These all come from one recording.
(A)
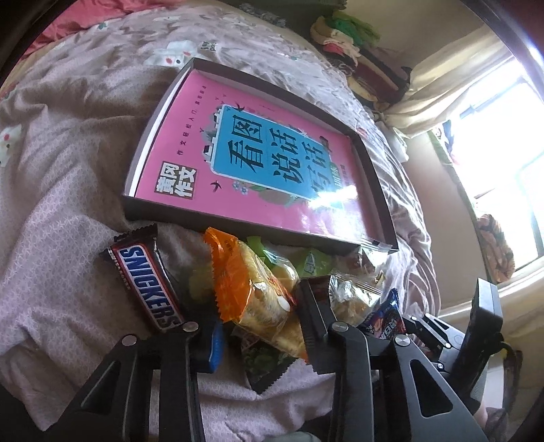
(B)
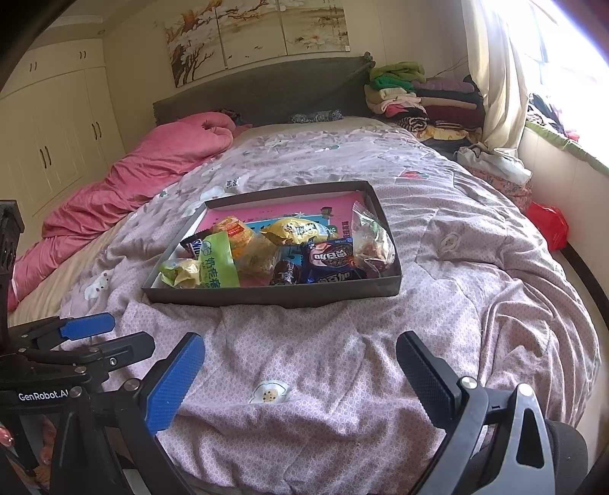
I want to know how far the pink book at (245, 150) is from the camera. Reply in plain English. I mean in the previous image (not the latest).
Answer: Somewhere near 8.1 inches.
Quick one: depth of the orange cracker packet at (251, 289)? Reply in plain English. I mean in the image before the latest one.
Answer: Somewhere near 3.5 inches.
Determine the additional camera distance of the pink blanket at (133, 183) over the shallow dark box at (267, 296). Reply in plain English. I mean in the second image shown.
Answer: Around 15.1 inches deeper.
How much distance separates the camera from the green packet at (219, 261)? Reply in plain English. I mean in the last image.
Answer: Looks like 10.0 inches.
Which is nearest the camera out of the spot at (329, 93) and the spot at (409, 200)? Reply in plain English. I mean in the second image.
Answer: The closer one is the spot at (409, 200).
